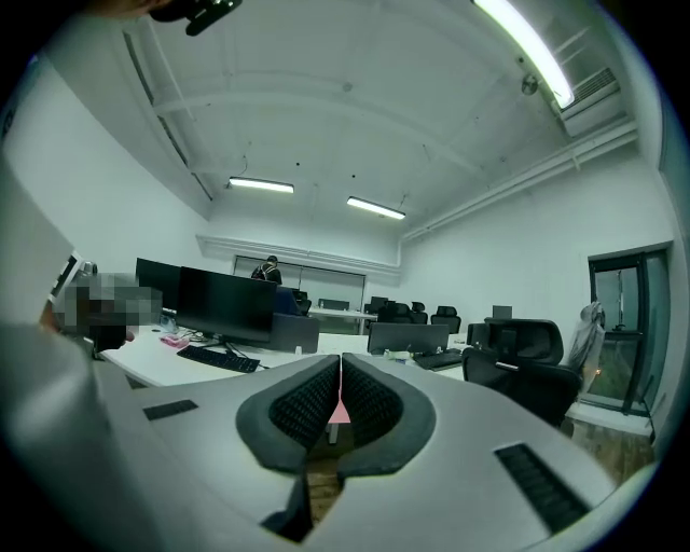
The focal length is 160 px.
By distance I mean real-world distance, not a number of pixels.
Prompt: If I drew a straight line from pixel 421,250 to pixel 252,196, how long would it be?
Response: It comes to 4.5 meters.

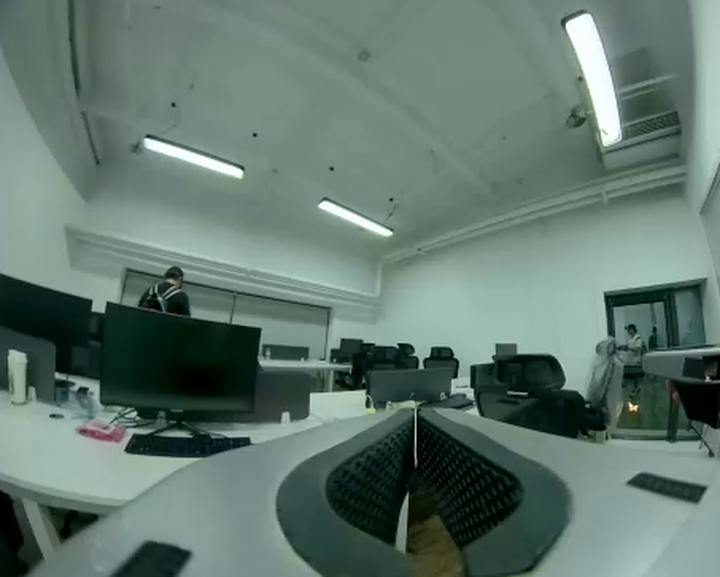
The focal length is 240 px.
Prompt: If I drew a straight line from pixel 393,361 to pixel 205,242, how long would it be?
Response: It comes to 3.3 meters.

